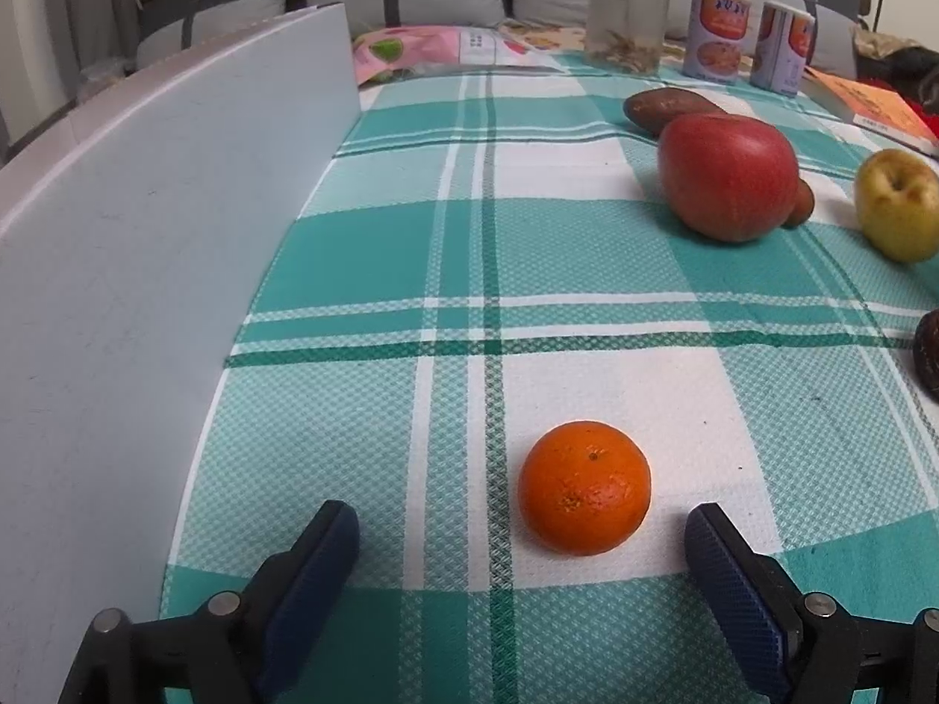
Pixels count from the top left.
the round orange mandarin at (x=584, y=487), width
Answer in millimeters. Answer in JSON.
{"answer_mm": 32}
what's the real distance the round orange mandarin at (x=584, y=487) to the big red apple at (x=728, y=175)
Answer in millimeters. Answer in JSON.
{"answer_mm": 144}
How much distance separates the camera from the big red apple at (x=728, y=175) in millimeters? Answer in JSON.
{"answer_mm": 162}
